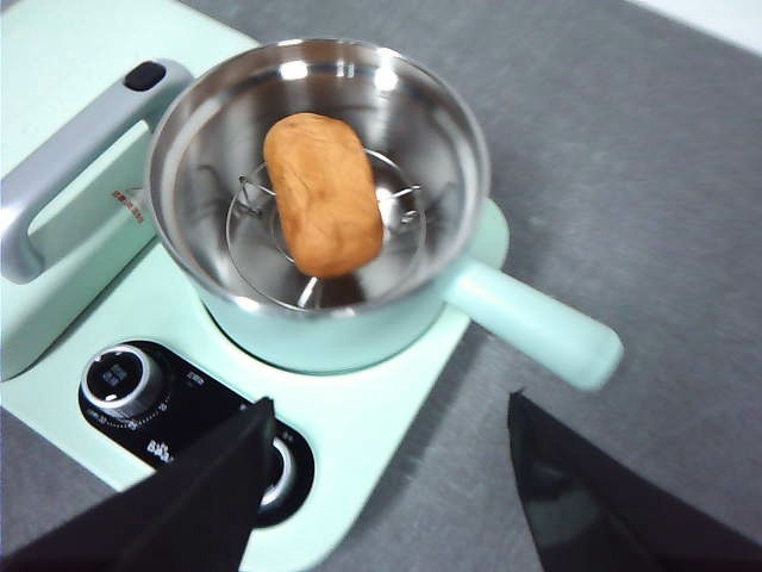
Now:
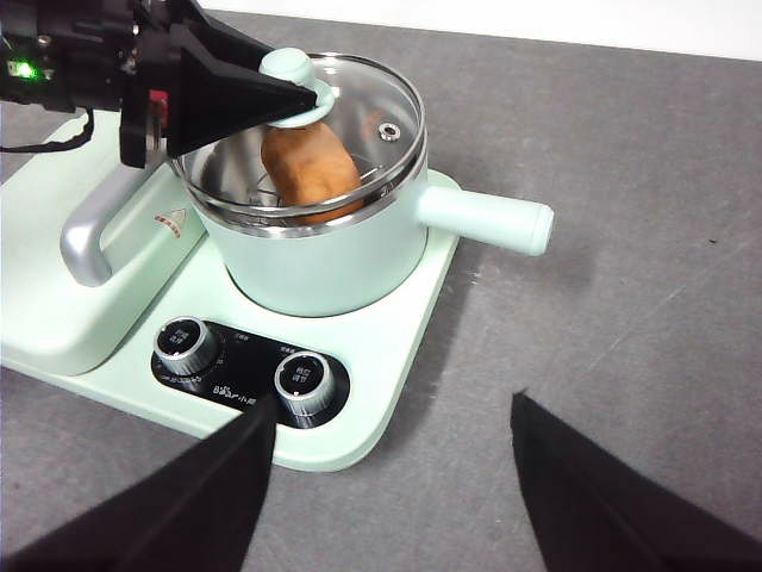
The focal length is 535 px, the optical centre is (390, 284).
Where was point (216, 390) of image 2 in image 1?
[151, 447]
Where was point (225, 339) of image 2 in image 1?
[175, 376]
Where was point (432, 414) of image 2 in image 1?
[404, 499]
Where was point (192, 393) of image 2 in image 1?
[121, 445]
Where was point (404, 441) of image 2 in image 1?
[364, 527]
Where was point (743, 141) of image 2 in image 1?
out of view
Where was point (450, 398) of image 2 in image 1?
[429, 484]
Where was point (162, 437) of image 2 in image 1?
hidden
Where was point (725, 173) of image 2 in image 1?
out of view
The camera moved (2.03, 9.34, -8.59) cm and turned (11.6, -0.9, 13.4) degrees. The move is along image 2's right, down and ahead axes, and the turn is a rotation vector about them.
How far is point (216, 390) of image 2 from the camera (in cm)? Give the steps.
Same point in image 1: (151, 447)
Lens distortion: small
With the camera's turn undone = (151, 447) rotated by (-11.6, 0.9, -13.4) degrees = (199, 630)
Shift in y = 630 - 390 = 240 px
Pixels from centre = 630 - 284 = 346 px
Depth = (focal length * move down - pixels from centre * move ahead) / shift = (535 * 9.34 - 346 * (-8.59)) / 240 = (4996.9 - (-2972.14)) / 240 = 7969.04 / 240 = 33.2 cm
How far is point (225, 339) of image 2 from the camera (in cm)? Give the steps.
Same point in image 1: (175, 376)
Lens distortion: small
With the camera's turn undone = (175, 376) rotated by (-11.6, 0.9, -13.4) degrees = (212, 542)
Shift in y = 542 - 339 = 203 px
Pixels from centre = 542 - 284 = 258 px
Depth = (focal length * move down - pixels from centre * move ahead) / shift = (535 * 9.34 - 258 * (-8.59)) / 203 = (4996.9 - (-2216.22)) / 203 = 7213.12 / 203 = 35.5 cm
